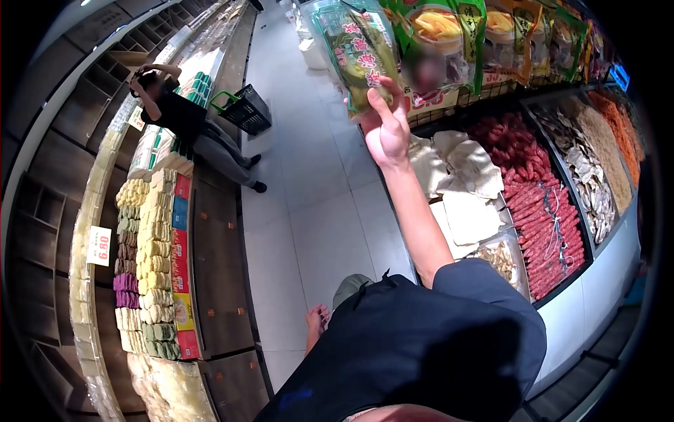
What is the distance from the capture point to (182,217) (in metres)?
1.483

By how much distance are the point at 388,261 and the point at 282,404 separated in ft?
4.704

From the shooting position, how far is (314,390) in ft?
0.738

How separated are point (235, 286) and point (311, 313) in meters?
1.304

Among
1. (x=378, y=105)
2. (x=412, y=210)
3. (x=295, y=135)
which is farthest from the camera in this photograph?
(x=295, y=135)

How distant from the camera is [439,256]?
1.211ft

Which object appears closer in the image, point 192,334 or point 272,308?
point 192,334

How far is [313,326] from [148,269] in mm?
1306

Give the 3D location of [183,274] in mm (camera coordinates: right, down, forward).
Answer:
(-1064, 471, 1329)

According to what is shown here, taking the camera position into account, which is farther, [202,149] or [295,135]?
[295,135]

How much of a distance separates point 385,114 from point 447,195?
470 mm

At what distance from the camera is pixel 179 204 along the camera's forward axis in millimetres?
1466

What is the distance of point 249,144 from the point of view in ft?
8.514

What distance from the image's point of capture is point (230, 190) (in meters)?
2.105

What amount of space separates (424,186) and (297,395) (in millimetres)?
684

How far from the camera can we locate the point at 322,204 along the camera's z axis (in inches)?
73.30

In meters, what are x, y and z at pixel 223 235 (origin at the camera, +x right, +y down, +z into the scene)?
(-0.904, 0.212, 1.778)

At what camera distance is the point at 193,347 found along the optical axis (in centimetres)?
112.1

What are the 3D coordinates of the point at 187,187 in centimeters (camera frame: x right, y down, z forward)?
(-122.0, -21.8, 163.8)

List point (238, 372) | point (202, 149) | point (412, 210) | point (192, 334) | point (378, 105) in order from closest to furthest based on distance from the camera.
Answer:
point (378, 105)
point (412, 210)
point (192, 334)
point (238, 372)
point (202, 149)

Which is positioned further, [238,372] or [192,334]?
[238,372]

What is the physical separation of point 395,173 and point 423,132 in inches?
22.21

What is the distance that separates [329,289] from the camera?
163.2cm
